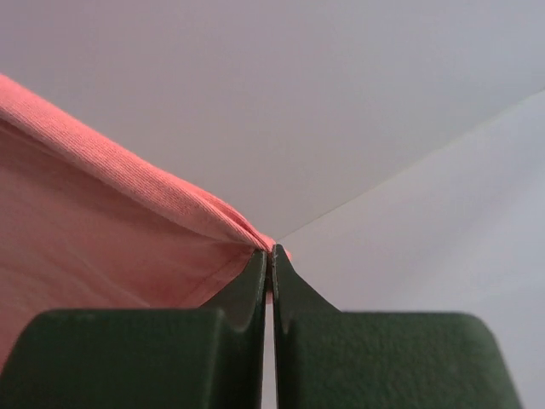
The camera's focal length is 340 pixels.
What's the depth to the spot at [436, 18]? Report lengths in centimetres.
About 38.7 centimetres
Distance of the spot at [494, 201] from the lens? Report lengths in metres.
About 0.422 metres
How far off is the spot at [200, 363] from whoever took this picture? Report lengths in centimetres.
About 3.2 centimetres
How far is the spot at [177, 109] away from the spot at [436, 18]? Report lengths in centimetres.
About 35.4 centimetres
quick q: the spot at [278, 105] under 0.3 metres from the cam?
No
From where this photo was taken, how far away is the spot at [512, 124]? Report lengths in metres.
About 0.456 metres
